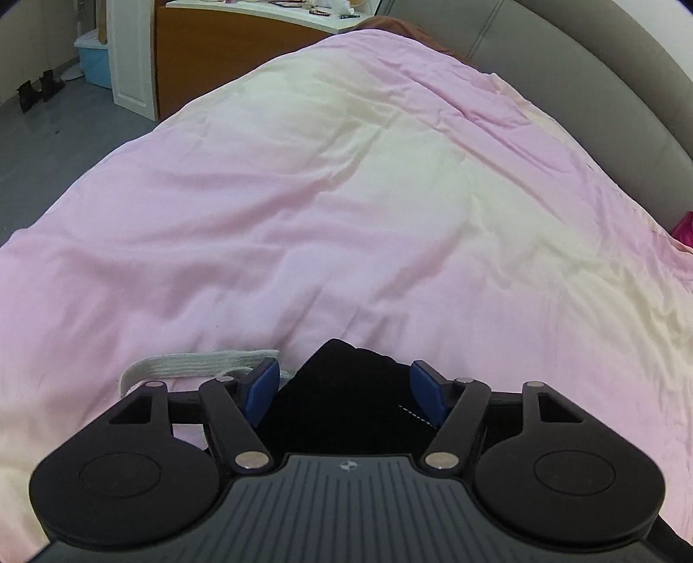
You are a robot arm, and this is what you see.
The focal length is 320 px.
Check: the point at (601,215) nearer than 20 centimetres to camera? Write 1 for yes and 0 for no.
0
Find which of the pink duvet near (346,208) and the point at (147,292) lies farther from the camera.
I think the pink duvet near (346,208).
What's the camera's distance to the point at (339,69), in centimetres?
Depth: 33.4 centimetres.
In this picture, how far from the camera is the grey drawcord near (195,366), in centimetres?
Depth: 15.8 centimetres.
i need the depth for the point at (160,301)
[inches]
Somewhere near 6.5 inches.
